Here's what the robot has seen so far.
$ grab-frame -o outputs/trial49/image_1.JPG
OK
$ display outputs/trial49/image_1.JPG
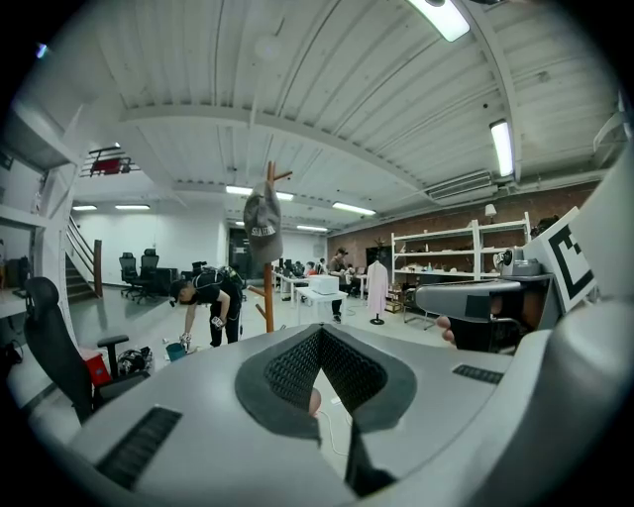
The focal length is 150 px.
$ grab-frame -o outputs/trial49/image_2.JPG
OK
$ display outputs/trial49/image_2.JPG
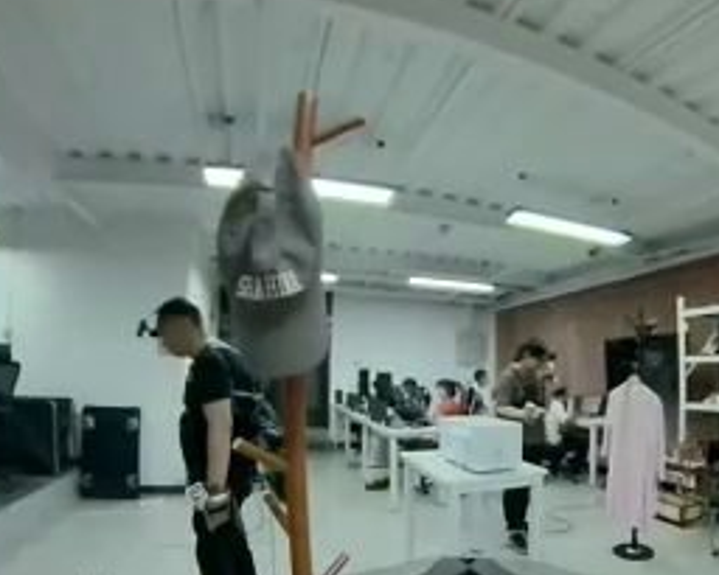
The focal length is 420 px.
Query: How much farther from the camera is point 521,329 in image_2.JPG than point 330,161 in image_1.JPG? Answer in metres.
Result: 3.80 m
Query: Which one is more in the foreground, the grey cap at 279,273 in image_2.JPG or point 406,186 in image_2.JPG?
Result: the grey cap at 279,273 in image_2.JPG
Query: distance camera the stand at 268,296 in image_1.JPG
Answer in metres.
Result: roughly 0.56 m
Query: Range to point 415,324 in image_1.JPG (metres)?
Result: roughly 2.44 m
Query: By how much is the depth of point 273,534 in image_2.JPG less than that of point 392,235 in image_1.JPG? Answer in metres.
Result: 0.70 m
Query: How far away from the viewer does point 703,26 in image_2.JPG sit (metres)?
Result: roughly 1.41 m
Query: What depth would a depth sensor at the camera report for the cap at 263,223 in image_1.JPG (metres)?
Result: roughly 0.45 m
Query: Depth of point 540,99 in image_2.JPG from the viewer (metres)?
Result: roughly 2.24 m
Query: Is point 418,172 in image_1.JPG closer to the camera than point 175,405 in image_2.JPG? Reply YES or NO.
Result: YES
